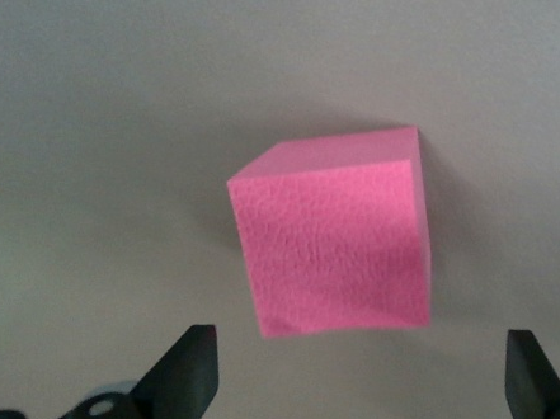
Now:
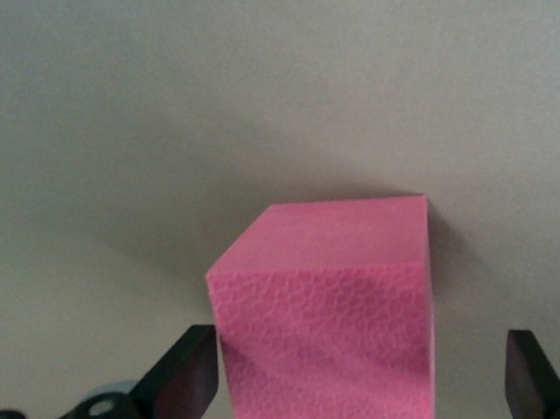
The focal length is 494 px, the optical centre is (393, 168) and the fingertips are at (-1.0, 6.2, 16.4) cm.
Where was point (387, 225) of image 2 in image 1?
[383, 145]
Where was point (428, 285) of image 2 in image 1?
[420, 189]
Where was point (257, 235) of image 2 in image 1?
[267, 160]
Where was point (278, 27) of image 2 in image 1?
out of view
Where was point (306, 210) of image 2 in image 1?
[310, 141]
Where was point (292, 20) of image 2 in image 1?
out of view
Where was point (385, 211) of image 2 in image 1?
[380, 137]
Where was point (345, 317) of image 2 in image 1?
[347, 212]
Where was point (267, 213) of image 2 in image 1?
[275, 147]
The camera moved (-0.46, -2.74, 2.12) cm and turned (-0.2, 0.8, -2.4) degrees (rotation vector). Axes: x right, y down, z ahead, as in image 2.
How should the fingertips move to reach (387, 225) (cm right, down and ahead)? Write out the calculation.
Same point in image 1: (383, 145)
Lens distortion: small
Corrected for the turn = (383, 145) rotated by (0.2, -0.8, 2.4) degrees = (377, 143)
Parallax in y = 143 - 225 = -82 px
Pixels from centre = 143 - 168 = -25 px
Depth = (focal length × move down - pixels from centre × move ahead) / parallax = (494 × (-2.74) - (-25) × 2.12) / (-82) = (-1353.56 - (-53)) / (-82) = -1300.56 / (-82) = 15.9 cm
Right of the camera = (x - centre x) × depth / focal length = (387 - 393) × 15.9 / 494 = -0.2 cm
Down from the camera = (y - centre y) × depth / focal length = (225 - 168) × 15.9 / 494 = 1.8 cm
From the fingertips = (right, down, depth) - fingertips = (-0.2, 1.8, 15.9) - (-1.0, 6.2, 16.4) = (0.8, -4.4, -0.5) cm
Between the fingers? no
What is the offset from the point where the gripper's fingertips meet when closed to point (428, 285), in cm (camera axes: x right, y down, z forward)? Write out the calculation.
Same point in image 1: (420, 189)
Lens distortion: small
Corrected for the turn = (420, 189) rotated by (0.2, -0.8, 2.4) degrees = (412, 188)
Parallax in y = 188 - 285 = -97 px
Pixels from centre = 188 - 168 = 20 px
Depth = (focal length × move down - pixels from centre × move ahead) / parallax = (494 × (-2.74) - 20 × 2.12) / (-97) = (-1353.56 - 42.4) / (-97) = -1395.96 / (-97) = 14.4 cm
Right of the camera = (x - centre x) × depth / focal length = (428 - 393) × 14.4 / 494 = 1.0 cm
Down from the camera = (y - centre y) × depth / focal length = (285 - 168) × 14.4 / 494 = 3.4 cm
From the fingertips = (right, down, depth) - fingertips = (1.0, 3.4, 14.4) - (-1.0, 6.2, 16.4) = (2.0, -2.8, -2.0) cm
Between the fingers? no
